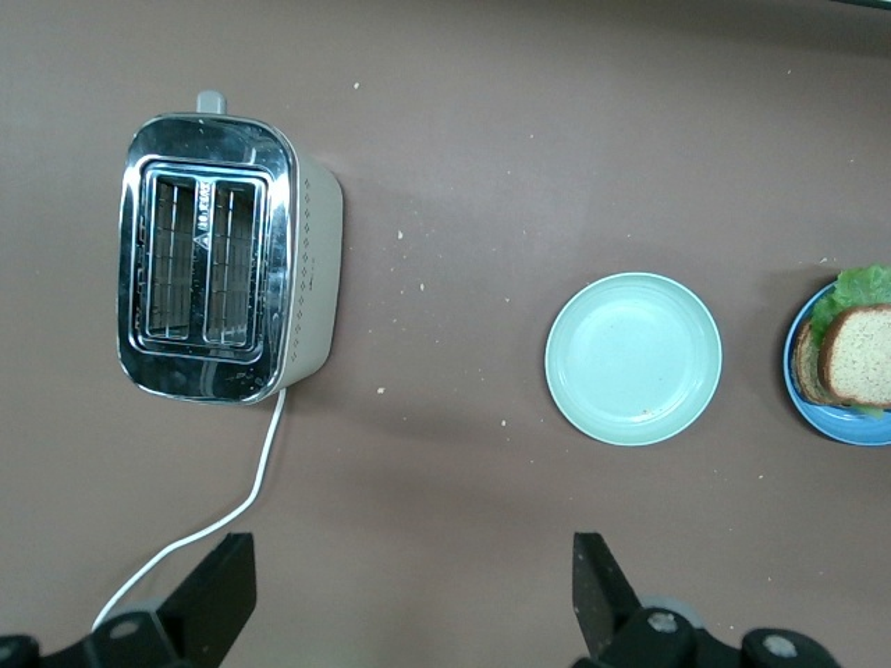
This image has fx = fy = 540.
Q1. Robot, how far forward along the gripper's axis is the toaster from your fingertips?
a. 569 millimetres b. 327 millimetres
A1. b

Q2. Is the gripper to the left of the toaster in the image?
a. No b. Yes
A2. a

